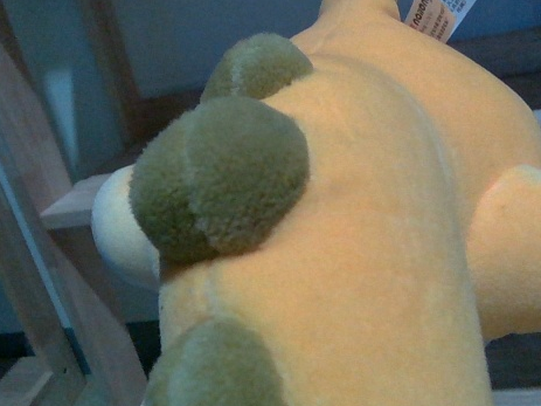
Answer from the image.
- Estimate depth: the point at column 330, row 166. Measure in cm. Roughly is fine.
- 7 cm
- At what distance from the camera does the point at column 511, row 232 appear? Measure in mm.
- 111 mm
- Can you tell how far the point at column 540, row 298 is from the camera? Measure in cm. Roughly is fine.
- 11 cm
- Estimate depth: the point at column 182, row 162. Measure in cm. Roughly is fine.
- 6 cm
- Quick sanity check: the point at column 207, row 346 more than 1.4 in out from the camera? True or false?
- true
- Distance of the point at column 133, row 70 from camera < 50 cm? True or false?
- false
